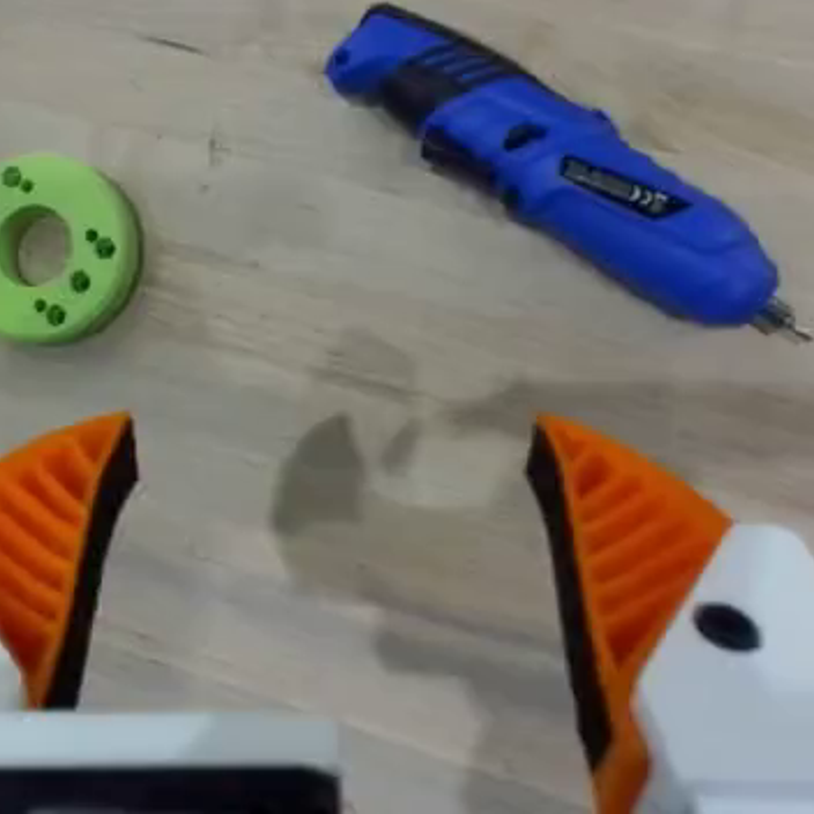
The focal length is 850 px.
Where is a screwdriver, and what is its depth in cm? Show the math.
Location: (551, 160)
Endpoints: (351, 32), (791, 315)
Apparent size = sqrt((791 - 351)^2 + (315 - 32)^2) = 523 px
Physical size: about 21.7 cm
Distance = focal length * physical size / apparent size = 850 * 21.7 / 523 = 35.3 cm
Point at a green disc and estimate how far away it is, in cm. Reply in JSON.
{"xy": [40, 246], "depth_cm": 40.2}
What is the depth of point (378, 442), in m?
0.38
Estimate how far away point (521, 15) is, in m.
0.38
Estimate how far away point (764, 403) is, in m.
0.35
